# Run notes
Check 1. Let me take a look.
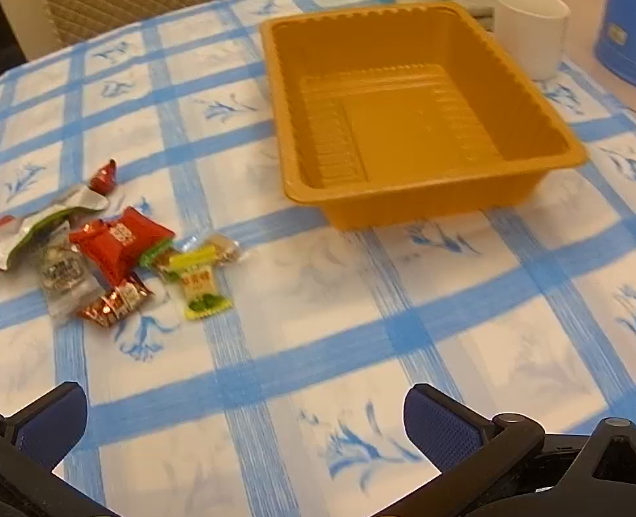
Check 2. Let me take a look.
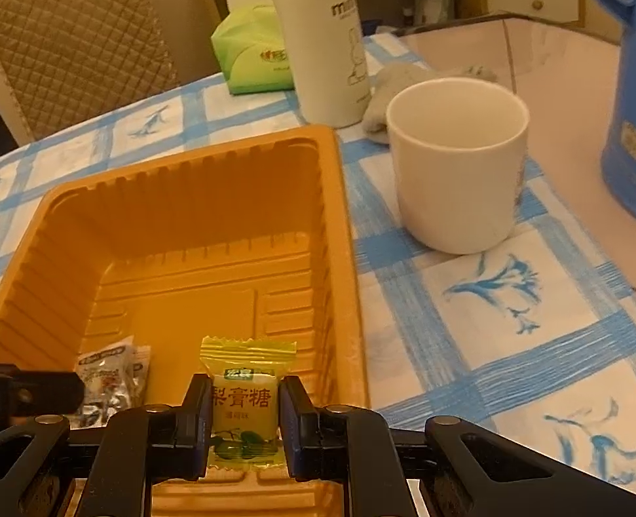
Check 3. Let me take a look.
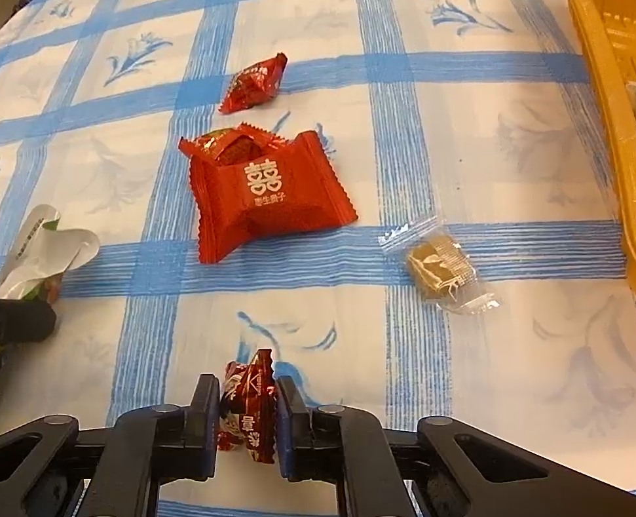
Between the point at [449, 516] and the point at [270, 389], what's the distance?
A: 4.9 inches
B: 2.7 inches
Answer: B
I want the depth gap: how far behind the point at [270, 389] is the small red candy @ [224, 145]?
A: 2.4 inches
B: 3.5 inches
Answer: B
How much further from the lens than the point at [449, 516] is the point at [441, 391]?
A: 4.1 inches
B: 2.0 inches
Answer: A
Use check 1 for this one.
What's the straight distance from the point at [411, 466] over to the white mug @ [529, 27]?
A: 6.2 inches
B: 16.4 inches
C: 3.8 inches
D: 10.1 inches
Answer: B
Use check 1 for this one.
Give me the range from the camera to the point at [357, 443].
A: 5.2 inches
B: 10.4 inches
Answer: B
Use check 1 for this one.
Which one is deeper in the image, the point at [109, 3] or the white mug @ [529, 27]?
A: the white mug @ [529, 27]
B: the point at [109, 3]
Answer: B
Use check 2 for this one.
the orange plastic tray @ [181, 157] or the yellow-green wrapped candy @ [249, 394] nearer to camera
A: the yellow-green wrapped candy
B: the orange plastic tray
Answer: A
